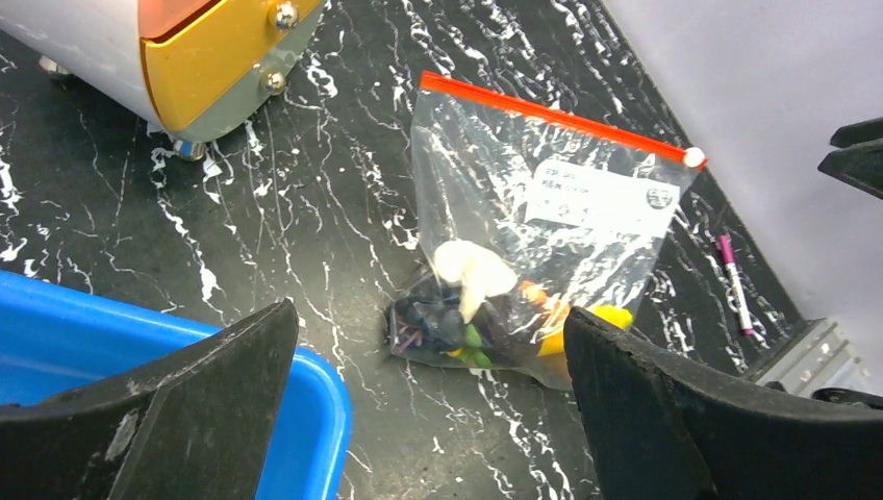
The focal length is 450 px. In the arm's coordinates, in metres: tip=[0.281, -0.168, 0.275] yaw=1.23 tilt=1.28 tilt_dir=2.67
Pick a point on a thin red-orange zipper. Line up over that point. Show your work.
Thin red-orange zipper: pixel (439, 83)
Where the gripper would land: (337, 366)
Error right in the image ≈ 0.058 m
Error up in the image ≈ 0.220 m
Image right, in the arm's axes = (cos(yaw), sin(yaw)) = (cos(1.23), sin(1.23)) = (0.334, 0.942)
Image up, in the arm's axes = (-sin(yaw), cos(yaw)) = (-0.942, 0.334)
Move = error right × image right + error up × image up = 0.058 × (0.334, 0.942) + 0.220 × (-0.942, 0.334) = (-0.188, 0.128) m
Goal = tip + move = (0.281, -0.168) + (-0.188, 0.128) = (0.093, -0.040) m
Length of the move = √((-0.188)² + 0.128²) = 0.227 m
Lined up before the move (within 0.02 m)? 0.227 ≥ 0.02, so no
